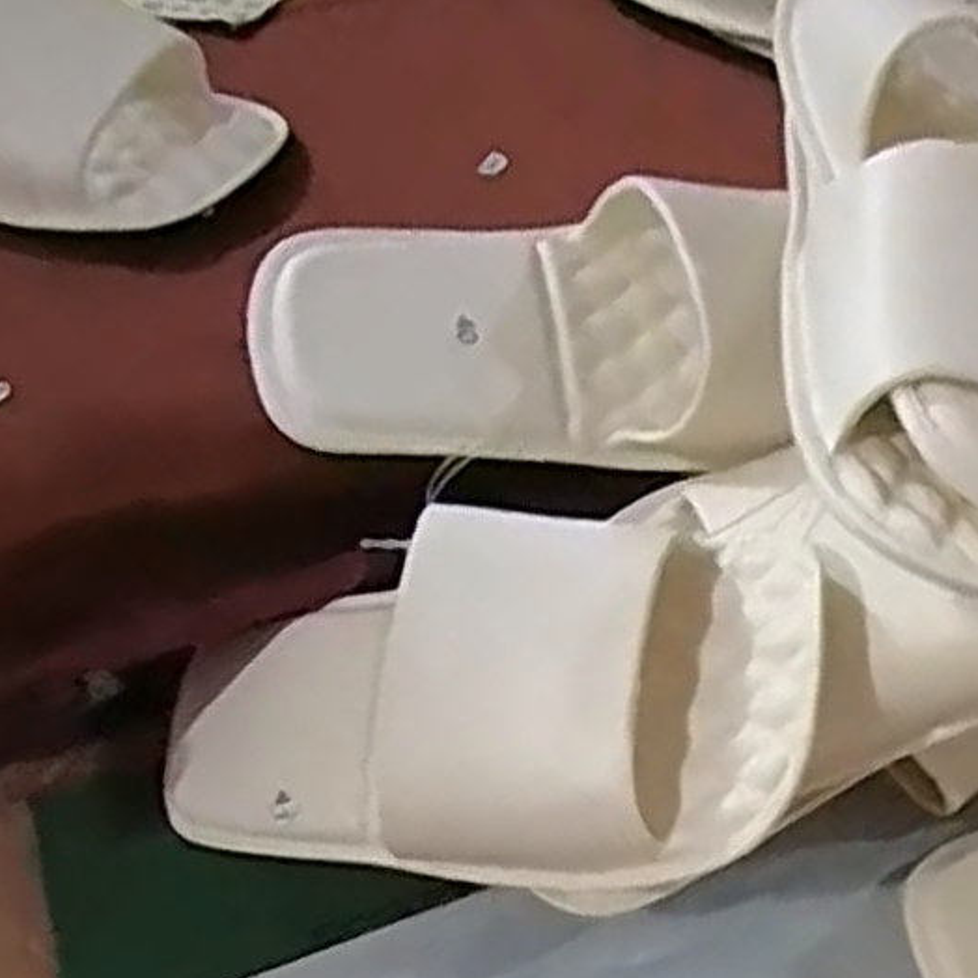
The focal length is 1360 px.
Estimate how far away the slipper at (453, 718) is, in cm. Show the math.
Edge pixels: (167, 751), (820, 686)
Real size across the line of sight ~ 19.5 cm
Size in pixels = sqrt((820 - 167)**2 + (751 - 686)**2) = 656 px
Depth = focal length * real size / size in pixels = 1360 * 19.5 / 656 = 40.4 cm
